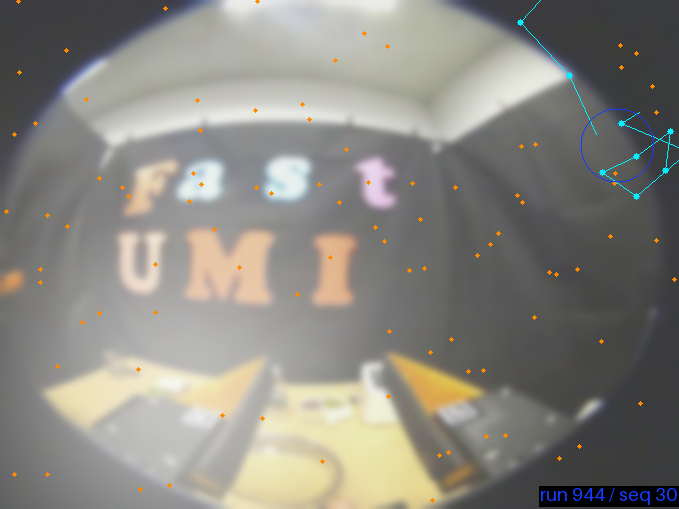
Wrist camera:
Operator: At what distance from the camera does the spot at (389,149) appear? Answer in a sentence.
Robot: Looking through the camera, the spot at (389,149) is about 1056 millimetres away.
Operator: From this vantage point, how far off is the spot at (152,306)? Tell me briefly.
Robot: The depth of the spot at (152,306) is 677 millimetres.
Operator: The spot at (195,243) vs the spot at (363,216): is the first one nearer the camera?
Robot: Yes
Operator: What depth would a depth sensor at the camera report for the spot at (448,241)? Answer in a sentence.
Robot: The distance between the camera and the spot at (448,241) comes out to 1002 millimetres.
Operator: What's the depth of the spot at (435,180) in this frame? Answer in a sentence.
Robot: Relative to the camera, the spot at (435,180) sits at a depth of 1065 millimetres.
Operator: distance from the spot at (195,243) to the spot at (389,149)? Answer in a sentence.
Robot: The distance of the spot at (195,243) from the spot at (389,149) is about 1049 millimetres.
